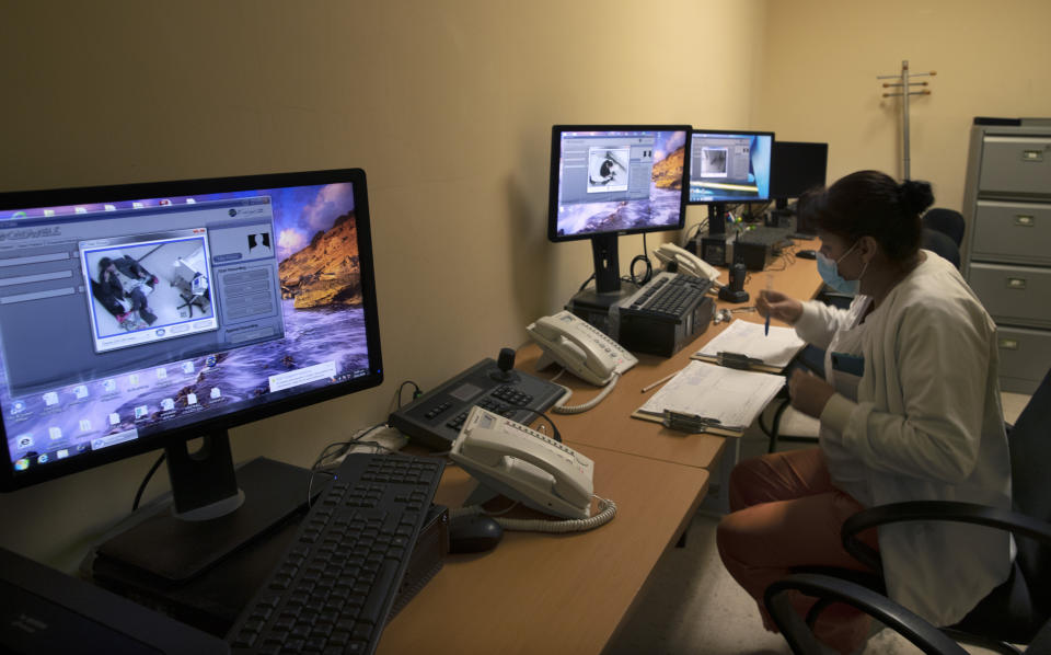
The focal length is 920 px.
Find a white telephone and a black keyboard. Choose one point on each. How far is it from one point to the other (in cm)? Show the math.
White telephone: pixel (530, 471), depth ≈ 136.9 cm
Black keyboard: pixel (670, 295), depth ≈ 214.9 cm
Gap in the image plane ≈ 44.0 cm
Depth gap = 214.9 - 136.9 = 78.0 cm
Straight-line distance = √(gap in the image plane² + depth gap²) = √(44.0² + 78.0²) = 89.6 cm
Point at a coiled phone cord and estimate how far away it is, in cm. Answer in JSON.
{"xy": [547, 523], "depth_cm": 137.2}
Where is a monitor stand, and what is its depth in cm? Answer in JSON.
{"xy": [200, 531], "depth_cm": 123.7}
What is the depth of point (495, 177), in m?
1.982
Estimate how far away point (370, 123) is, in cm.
161.7
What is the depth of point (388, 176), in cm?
166.8
